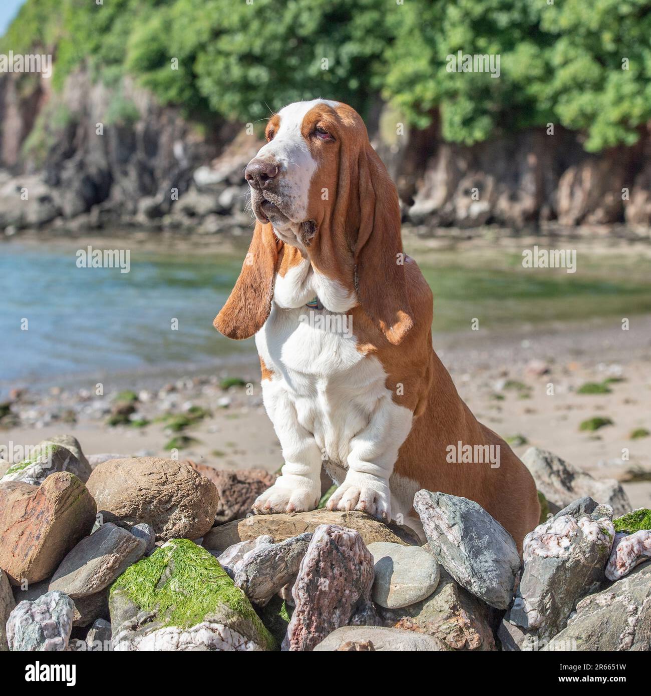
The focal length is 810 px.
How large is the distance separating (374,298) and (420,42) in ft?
95.3

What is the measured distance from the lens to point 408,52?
102 ft

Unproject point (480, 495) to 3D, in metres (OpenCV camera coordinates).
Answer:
(0.85, 0.81, 4.44)

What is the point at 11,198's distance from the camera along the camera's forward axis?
44500 millimetres

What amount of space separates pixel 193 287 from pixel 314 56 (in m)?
17.1

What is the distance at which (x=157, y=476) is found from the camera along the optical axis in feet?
12.9

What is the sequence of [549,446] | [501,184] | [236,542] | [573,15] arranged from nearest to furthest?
[236,542] < [549,446] < [573,15] < [501,184]

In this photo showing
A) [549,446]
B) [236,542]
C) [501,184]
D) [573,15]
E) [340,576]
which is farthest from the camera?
[501,184]

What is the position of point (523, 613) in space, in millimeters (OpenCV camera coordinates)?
(809, 1082, 3314)

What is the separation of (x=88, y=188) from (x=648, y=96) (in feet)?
99.2

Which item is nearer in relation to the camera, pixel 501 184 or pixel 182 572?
pixel 182 572

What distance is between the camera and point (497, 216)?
33.0 meters

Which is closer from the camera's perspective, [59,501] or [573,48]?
[59,501]

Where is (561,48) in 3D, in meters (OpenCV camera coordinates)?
(7.86, -9.97, 27.02)

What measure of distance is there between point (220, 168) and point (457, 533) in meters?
37.8

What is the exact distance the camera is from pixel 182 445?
8250 millimetres

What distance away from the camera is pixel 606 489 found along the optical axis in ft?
18.6

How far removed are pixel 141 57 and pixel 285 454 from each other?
39684 millimetres

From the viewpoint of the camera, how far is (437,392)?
4.30m

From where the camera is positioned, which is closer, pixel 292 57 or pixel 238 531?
pixel 238 531

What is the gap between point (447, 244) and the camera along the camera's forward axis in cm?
2925

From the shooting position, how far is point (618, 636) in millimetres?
3154

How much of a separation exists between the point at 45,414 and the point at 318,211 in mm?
7381
